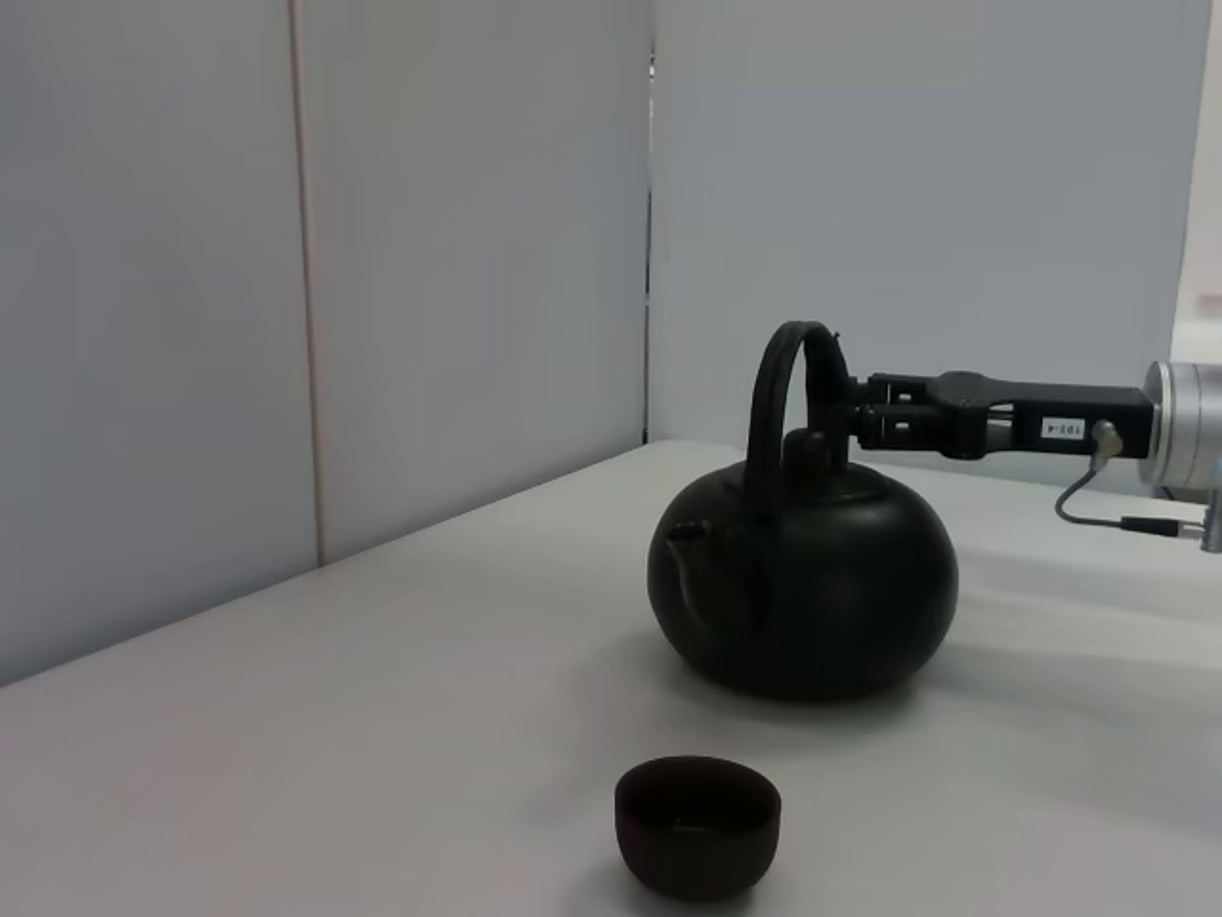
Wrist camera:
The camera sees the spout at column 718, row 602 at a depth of forty-six centimetres.
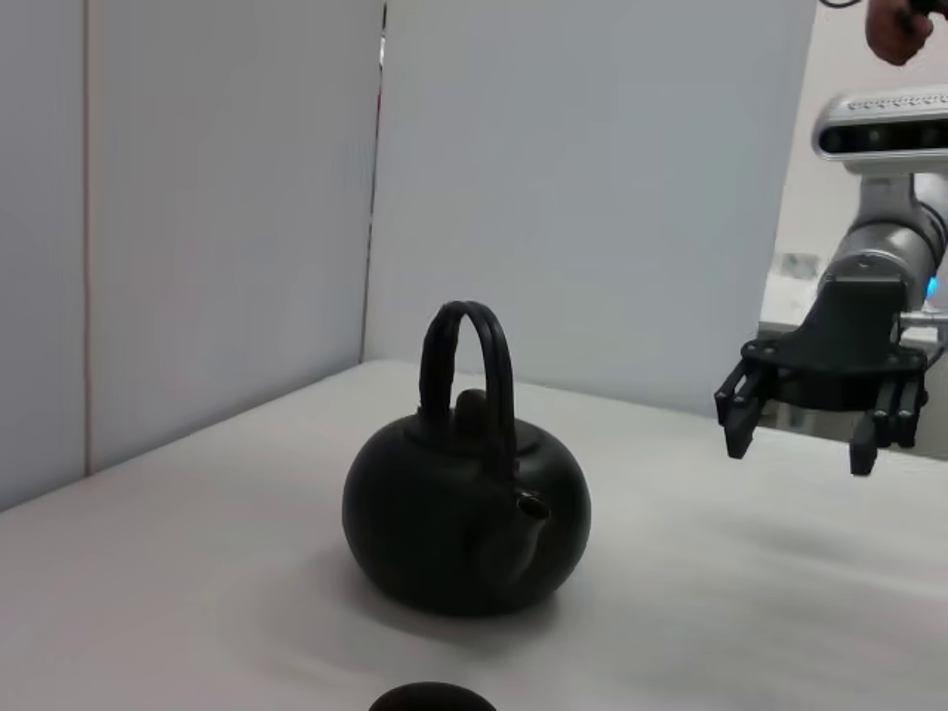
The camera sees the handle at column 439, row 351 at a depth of forty-seven centimetres.
